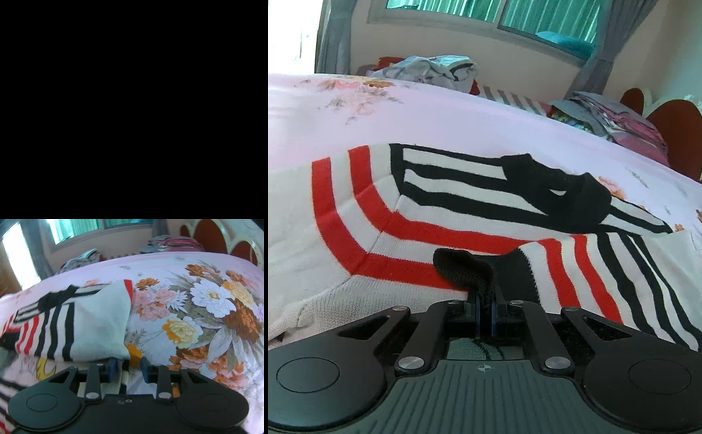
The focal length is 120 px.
Query: The point at 32,368 — depth? [inches] Just the number.
Result: 6
Query: Does the point at 206,354 appear deeper in the image than the striped sweater near 54,325? Write 1 for yes and 0 for no.
Result: 0
Query: Let me know the depth of the point at 141,313. [inches] Just the number.
Result: 9
Query: Which is the more distant of the point at 38,273 and the point at 170,295?
Result: point at 38,273
Query: which of the point at 55,255 and the point at 233,305 does the camera see from farther away
Result: point at 55,255
